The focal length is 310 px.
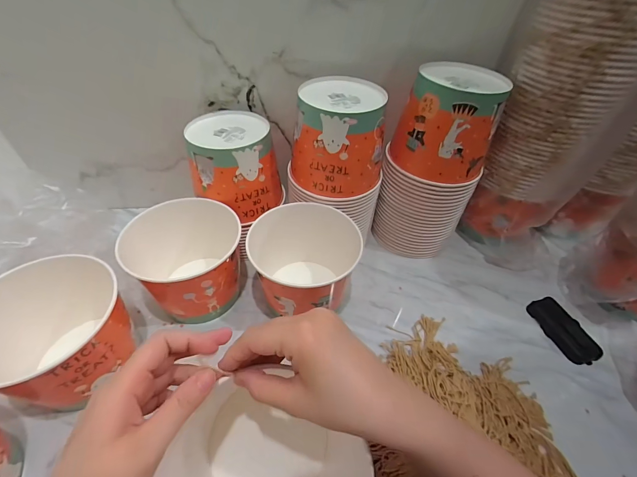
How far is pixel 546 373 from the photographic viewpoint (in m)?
0.454

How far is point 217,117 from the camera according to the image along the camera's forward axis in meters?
0.514

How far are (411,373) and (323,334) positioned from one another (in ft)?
0.879

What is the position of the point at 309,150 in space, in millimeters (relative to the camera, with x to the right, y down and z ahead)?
(-13, -131, 452)

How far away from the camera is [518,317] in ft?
1.688

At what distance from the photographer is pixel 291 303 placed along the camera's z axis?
430 millimetres

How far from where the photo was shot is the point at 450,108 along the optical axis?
1.358ft

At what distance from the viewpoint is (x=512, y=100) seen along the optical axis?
470 mm

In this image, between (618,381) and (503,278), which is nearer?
(618,381)

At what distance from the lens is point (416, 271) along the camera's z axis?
22.77 inches

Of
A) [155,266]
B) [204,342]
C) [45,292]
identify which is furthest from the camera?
[155,266]

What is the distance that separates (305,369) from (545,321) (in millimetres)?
487

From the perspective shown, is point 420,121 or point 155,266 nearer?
point 420,121

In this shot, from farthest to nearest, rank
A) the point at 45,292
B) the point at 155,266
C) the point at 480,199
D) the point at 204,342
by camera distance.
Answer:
the point at 480,199 > the point at 155,266 > the point at 45,292 > the point at 204,342

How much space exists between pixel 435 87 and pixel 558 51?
0.155m

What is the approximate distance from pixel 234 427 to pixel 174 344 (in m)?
0.168

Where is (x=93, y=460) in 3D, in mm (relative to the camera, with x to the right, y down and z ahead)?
(-133, 131, 180)

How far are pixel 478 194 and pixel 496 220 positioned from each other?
0.189 ft

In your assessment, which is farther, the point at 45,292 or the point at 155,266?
the point at 155,266

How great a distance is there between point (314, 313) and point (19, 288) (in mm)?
417

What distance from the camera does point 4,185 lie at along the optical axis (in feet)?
1.701

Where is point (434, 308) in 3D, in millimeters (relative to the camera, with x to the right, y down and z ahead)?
(196, 118, 516)

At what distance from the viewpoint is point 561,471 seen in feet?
1.190
